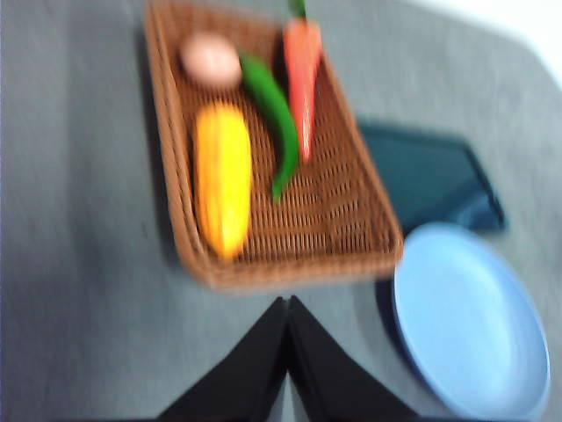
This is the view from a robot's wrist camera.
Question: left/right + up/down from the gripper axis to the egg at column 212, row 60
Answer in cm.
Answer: 7.3 cm left / 7.3 cm up

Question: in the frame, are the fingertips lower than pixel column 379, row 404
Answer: no

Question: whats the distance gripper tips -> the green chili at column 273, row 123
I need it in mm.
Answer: 298 mm

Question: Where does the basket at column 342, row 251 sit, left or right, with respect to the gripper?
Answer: right

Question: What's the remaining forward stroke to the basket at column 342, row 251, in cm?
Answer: 22.3 cm

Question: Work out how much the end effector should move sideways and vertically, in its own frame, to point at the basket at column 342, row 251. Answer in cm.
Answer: 4.9 cm right / 9.0 cm down

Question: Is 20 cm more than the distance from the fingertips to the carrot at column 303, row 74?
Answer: no

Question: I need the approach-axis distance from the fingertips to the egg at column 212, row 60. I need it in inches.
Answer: 11.9 in

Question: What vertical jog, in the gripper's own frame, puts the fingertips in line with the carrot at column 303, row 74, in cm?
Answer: 5.9 cm up

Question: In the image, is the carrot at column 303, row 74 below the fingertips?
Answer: no

